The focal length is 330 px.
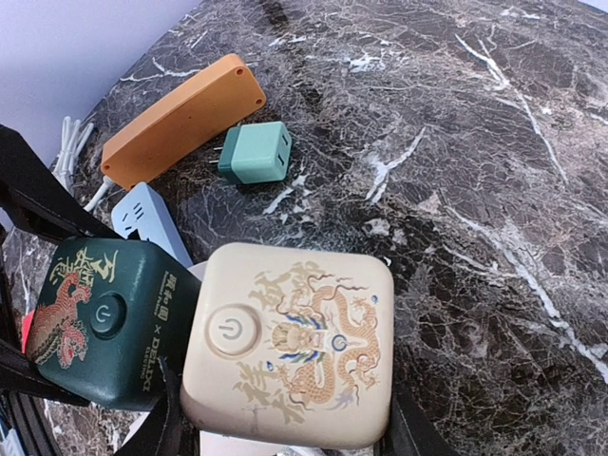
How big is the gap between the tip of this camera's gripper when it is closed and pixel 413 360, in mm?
89

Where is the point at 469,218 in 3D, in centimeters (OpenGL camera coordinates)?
(10.4, 0.6, -17.5)

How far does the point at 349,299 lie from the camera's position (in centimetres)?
8.7

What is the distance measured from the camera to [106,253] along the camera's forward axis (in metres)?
0.098

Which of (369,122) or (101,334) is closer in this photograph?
(101,334)

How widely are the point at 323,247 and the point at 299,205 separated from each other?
0.036 m

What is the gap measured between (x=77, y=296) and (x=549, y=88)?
31.8cm

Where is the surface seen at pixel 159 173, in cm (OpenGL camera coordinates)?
(-12.8, 5.2, -28.6)

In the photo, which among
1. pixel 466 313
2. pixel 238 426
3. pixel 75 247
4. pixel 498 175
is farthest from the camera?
pixel 498 175

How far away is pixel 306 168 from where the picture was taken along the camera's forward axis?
23.0 cm

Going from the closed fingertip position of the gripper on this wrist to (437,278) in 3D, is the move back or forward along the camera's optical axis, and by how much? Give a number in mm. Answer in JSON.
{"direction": "forward", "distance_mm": 75}

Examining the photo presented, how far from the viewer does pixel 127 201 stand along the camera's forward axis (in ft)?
0.807

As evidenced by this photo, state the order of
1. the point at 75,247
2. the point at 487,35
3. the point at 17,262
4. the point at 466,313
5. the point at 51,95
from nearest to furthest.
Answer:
1. the point at 75,247
2. the point at 466,313
3. the point at 487,35
4. the point at 17,262
5. the point at 51,95

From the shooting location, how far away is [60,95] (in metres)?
0.412

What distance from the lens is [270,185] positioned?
236mm

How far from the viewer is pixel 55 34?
0.361 meters

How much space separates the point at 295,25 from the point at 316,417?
0.375m

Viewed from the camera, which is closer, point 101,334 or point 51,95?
point 101,334

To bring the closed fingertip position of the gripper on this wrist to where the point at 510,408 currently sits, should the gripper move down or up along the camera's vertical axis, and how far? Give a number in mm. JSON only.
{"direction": "down", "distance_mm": 41}

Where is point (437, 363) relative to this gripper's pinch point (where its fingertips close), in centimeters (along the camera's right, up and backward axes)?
(7.4, -1.9, -5.6)

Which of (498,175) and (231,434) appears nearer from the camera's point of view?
(231,434)

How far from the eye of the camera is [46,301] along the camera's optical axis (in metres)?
0.094

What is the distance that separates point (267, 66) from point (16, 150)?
26.6cm

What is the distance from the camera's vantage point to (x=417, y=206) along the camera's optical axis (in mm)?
190

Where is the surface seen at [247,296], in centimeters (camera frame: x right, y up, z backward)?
(-1.3, -1.9, -8.7)

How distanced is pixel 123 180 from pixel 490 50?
1.151 ft

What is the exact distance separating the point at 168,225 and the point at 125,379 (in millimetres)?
169
